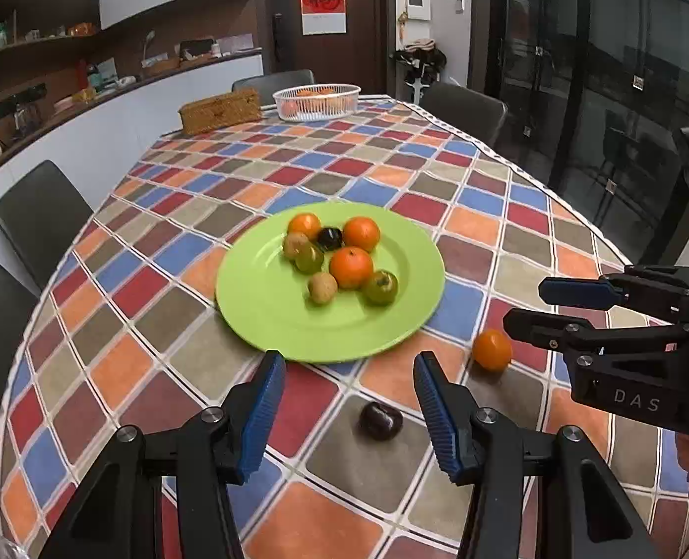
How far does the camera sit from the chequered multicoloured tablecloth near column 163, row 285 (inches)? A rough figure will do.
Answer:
The depth is 12 in.
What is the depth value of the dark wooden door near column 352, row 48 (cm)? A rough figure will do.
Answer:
Roughly 186 cm from the viewpoint.
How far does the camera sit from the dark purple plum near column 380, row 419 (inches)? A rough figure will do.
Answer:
7 in.
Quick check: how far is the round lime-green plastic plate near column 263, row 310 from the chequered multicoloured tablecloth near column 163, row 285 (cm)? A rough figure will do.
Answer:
My estimate is 14 cm.
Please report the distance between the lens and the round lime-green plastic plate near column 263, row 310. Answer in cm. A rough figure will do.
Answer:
About 26 cm.
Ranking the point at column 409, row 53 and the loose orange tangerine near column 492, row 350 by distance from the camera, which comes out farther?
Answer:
The point at column 409, row 53 is farther.
